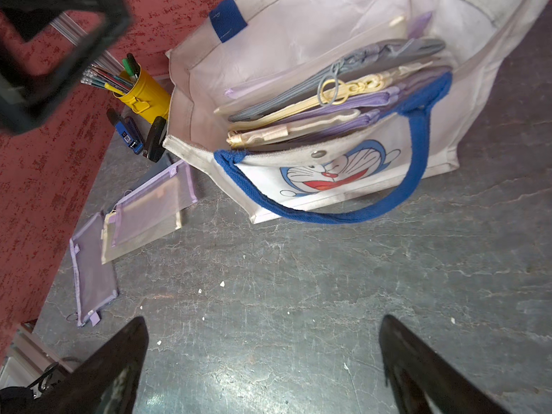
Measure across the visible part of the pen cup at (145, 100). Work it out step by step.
Real span ≈ 8.7 cm
Opposite edges: (134, 112), (160, 86)
Apparent span = √((160 - 134)² + (112 - 86)²) = 37 px
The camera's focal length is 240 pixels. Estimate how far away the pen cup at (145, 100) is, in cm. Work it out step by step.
Depth = focal length · real span / apparent span = 240 · 8.7 / 37 = 56.4 cm
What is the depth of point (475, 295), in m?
0.28
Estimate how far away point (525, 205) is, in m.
0.29
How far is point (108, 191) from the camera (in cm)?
65.3
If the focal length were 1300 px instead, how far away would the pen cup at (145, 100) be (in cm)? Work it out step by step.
Depth = focal length · real span / apparent span = 1300 · 8.7 / 37 = 305.7 cm
